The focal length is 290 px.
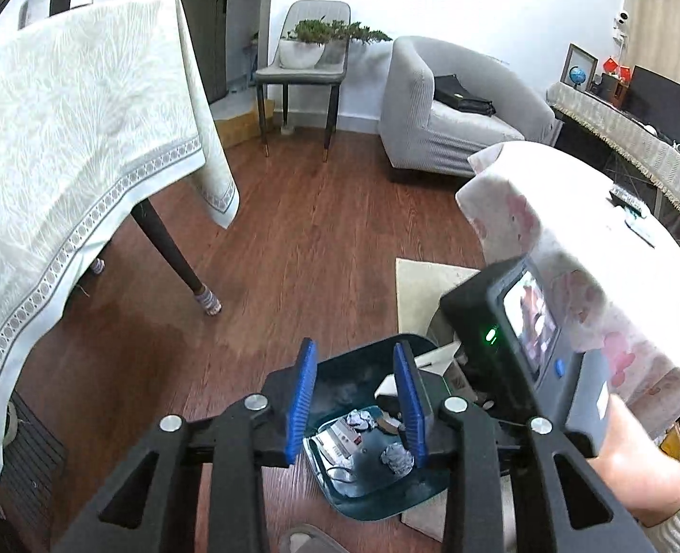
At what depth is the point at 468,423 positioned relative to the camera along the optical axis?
6.7cm

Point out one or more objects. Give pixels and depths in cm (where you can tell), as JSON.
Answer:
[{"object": "cream rug", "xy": [423, 286], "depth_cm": 84.6}, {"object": "pale patterned cloth", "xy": [70, 147]}, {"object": "dark teal bin", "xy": [351, 502], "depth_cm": 43.6}, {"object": "pink-spotted cloth", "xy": [595, 243], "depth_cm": 21.3}, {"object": "plant", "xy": [313, 32], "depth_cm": 91.4}, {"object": "small printed carton", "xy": [342, 434], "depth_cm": 53.8}]

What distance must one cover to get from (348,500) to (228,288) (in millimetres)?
616

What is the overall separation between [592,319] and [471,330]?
0.531 ft

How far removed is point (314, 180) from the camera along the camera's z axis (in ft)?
3.928

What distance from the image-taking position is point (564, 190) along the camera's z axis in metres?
0.285

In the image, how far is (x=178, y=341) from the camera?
0.662m

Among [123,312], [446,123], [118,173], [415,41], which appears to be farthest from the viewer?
[415,41]

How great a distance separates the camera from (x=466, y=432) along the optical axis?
0.210 ft

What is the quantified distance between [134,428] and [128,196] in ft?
1.757

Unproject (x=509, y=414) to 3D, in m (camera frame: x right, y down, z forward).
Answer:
(0.081, 0.067, 0.113)

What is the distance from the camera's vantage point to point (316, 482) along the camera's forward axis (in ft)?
1.602

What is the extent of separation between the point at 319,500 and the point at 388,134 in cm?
127.6

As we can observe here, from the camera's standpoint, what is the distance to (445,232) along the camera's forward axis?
1.032 m

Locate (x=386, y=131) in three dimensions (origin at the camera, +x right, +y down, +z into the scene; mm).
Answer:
(197, -637, 1167)

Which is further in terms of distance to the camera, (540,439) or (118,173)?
(118,173)

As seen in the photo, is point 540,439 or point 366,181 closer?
point 540,439

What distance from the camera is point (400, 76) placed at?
0.931 meters
